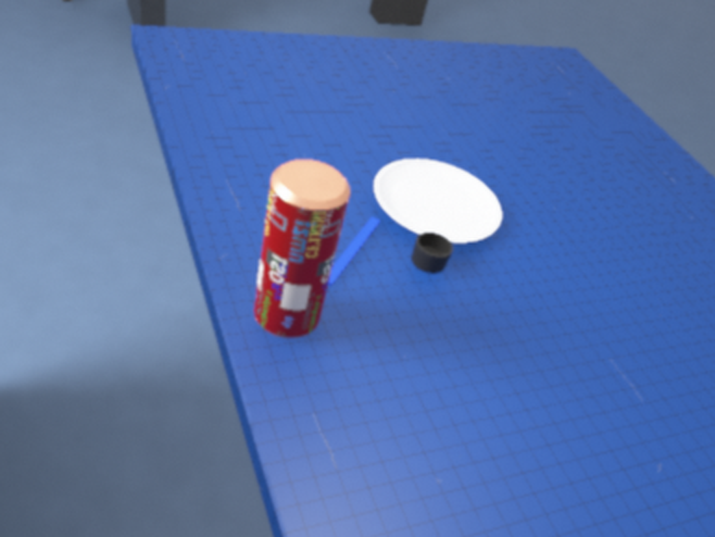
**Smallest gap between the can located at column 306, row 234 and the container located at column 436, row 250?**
11.5 centimetres

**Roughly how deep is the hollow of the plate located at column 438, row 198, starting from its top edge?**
0.8 centimetres

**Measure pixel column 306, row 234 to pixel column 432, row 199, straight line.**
28.1 centimetres

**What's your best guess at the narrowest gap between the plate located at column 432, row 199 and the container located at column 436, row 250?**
0.7 centimetres

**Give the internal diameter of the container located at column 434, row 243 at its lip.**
3.1 centimetres

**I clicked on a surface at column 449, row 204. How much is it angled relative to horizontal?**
0°

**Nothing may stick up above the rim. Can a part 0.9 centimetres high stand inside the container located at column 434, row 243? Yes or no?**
yes

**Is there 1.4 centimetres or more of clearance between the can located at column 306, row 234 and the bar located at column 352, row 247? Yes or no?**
yes

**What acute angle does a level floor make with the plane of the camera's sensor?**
49°

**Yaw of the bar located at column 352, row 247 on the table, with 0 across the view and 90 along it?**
66°

